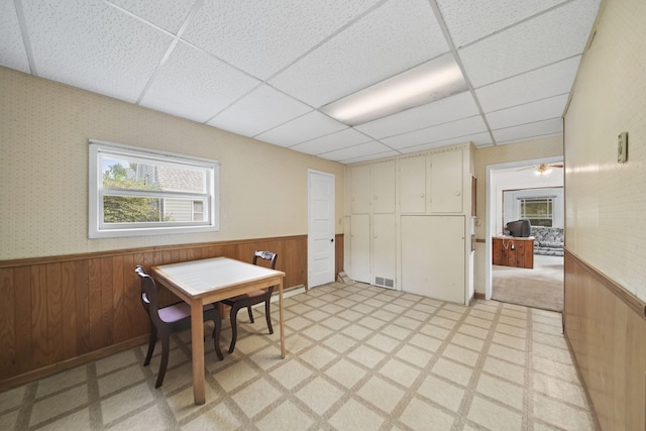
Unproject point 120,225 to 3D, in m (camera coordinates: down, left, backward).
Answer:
(0.10, 2.08, -2.41)

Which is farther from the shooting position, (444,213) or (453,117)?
(444,213)

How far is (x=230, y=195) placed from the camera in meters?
3.21

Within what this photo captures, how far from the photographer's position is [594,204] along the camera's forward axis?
1.51 metres

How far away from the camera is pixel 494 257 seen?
6.75 meters

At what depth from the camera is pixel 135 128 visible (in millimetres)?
2436

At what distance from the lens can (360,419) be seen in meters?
1.56

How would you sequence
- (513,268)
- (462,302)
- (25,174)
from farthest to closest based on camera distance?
1. (513,268)
2. (462,302)
3. (25,174)

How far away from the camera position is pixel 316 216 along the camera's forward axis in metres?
4.49

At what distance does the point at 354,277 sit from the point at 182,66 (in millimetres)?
4329

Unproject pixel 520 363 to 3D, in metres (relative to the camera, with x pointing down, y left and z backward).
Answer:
(1.35, -1.80, -2.14)

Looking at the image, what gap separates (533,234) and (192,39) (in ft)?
37.6

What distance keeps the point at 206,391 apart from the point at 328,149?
3.44 m

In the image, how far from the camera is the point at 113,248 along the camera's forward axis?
2.30 meters

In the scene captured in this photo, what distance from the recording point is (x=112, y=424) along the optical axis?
4.99 feet

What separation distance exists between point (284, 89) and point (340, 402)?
8.37 ft

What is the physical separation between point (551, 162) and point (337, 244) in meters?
3.65

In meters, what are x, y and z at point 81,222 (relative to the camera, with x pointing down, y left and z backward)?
(0.06, 2.22, -2.15)

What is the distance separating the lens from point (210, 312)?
2.06 metres

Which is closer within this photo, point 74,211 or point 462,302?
point 74,211

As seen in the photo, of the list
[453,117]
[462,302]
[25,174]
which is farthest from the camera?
[462,302]

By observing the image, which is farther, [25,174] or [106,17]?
[25,174]

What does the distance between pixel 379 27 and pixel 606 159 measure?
4.87 feet
